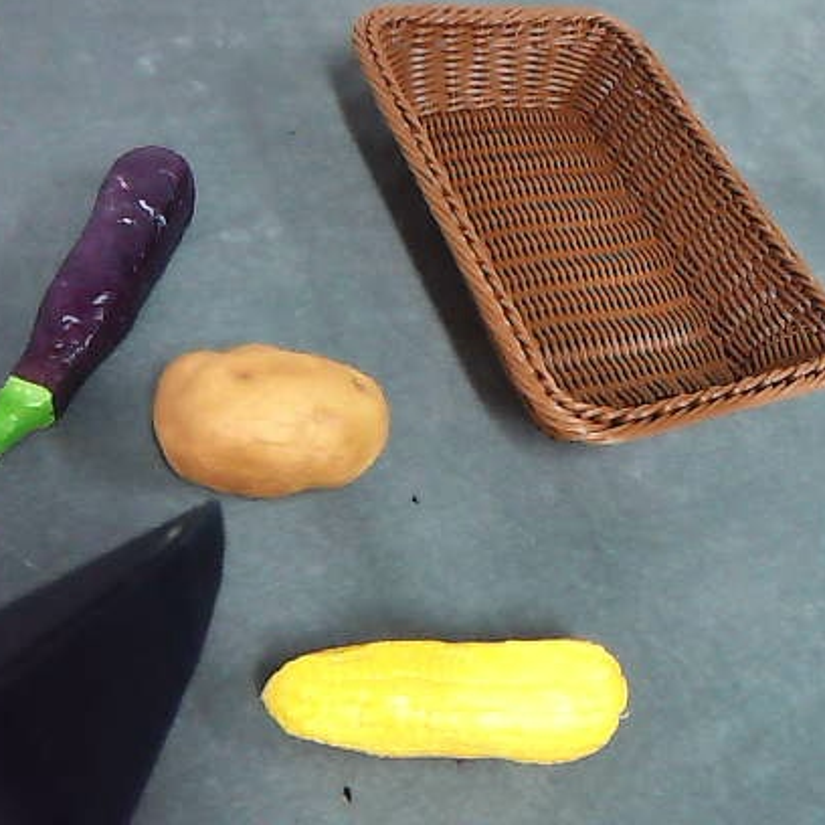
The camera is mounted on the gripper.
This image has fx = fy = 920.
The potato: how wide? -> Roughly 6.1 centimetres
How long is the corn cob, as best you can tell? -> Roughly 13.6 centimetres
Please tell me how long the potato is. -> Roughly 9.2 centimetres
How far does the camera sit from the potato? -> Roughly 35.4 centimetres
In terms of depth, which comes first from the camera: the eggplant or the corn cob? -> The corn cob
